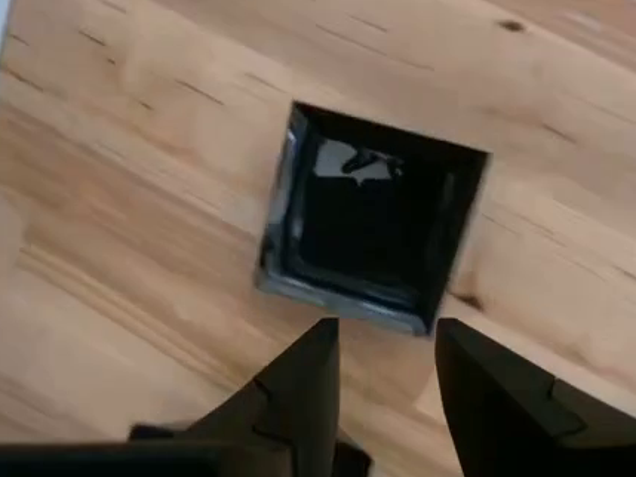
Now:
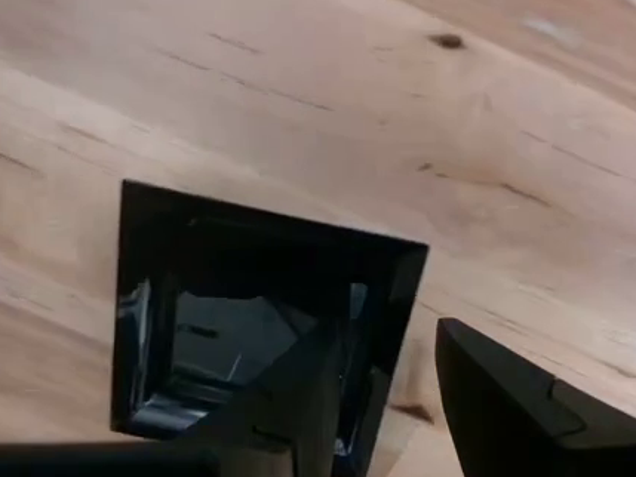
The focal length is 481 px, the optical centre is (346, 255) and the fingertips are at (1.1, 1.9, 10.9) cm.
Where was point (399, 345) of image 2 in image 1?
[457, 247]
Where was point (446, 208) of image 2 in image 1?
[505, 140]
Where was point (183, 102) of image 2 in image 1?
[329, 61]
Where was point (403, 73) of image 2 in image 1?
[480, 47]
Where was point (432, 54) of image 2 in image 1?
[500, 34]
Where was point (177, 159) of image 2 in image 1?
[320, 99]
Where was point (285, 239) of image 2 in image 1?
[392, 157]
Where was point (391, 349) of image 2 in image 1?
[452, 248]
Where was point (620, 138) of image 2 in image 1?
[633, 97]
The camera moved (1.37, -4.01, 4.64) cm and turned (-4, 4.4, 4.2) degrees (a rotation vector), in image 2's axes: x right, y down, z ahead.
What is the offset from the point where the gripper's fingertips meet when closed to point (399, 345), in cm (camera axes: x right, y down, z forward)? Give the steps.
Same point in image 1: (457, 247)
Lens distortion: small
Corrected for the turn = (457, 247) rotated by (4, -4.4, -4.2) degrees = (417, 207)
Shift in y = 207 − 345 = -138 px
Pixels from centre = 207 − 255 = -48 px
Depth = (focal length × move down − pixels from centre × move ahead) / shift = (481 × (-4.01) − (-48) × 4.64) / (-138) = (-1928.81 − (-222.72)) / (-138) = -1706.09 / (-138) = 12.4 cm
Right of the camera = (x − centre x) × depth / focal length = (399 − 346) × 12.4 / 481 = 1.4 cm
Down from the camera = (y − centre y) × depth / focal length = (345 − 255) × 12.4 / 481 = 2.3 cm
From the fingertips = (right, down, depth) − fingertips = (1.4, 2.3, 12.4) − (1.1, 1.9, 10.9) = (0.3, 0.4, 1.5) cm
Is that point where the fingertips would close? maybe
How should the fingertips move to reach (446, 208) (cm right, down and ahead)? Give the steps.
Same point in image 1: (505, 140)
Lens distortion: small
Corrected for the turn = (505, 140) rotated by (4, -4.4, -4.2) degrees = (458, 97)
Shift in y = 97 − 208 = -111 px
Pixels from centre = 97 − 255 = -158 px
Depth = (focal length × move down − pixels from centre × move ahead) / shift = (481 × (-4.01) − (-158) × 4.64) / (-111) = (-1928.81 − (-733.12)) / (-111) = -1195.69 / (-111) = 10.8 cm
Right of the camera = (x − centre x) × depth / focal length = (446 − 346) × 10.8 / 481 = 2.2 cm
Down from the camera = (y − centre y) × depth / focal length = (208 − 255) × 10.8 / 481 = -1.1 cm
From the fingertips = (right, down, depth) − fingertips = (2.2, -1.1, 10.8) − (1.1, 1.9, 10.9) = (1.1, -3.0, -0.1) cm
Is that point where the fingertips would close? no
